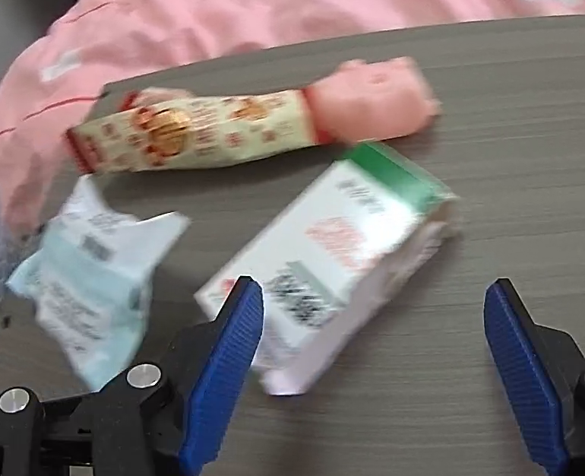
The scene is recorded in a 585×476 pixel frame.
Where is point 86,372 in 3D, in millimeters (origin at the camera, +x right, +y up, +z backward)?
(-80, -53, -161)

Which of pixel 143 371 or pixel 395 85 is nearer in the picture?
pixel 143 371

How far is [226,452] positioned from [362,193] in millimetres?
100

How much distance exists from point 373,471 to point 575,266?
0.094m

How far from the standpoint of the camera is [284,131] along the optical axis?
194mm

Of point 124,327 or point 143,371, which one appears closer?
point 143,371

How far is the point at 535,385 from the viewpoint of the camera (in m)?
0.076

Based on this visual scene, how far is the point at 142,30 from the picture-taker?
0.472 meters

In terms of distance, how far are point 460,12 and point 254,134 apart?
243 mm

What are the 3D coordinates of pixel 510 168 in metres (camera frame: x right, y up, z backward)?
(0.082, 0.025, -0.163)

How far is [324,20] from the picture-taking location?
0.382 m

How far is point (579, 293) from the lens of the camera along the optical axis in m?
0.131

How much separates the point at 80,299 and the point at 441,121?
0.163 metres

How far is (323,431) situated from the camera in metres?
0.142

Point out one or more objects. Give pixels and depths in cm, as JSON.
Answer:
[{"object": "carton", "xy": [327, 261], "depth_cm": 13.9}, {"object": "wrapper", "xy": [91, 283], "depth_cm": 16.3}, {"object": "snack bag", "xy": [190, 131], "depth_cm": 19.8}]

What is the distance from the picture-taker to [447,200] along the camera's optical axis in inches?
5.53

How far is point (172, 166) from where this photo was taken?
20.9cm

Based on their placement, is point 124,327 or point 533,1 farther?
point 533,1
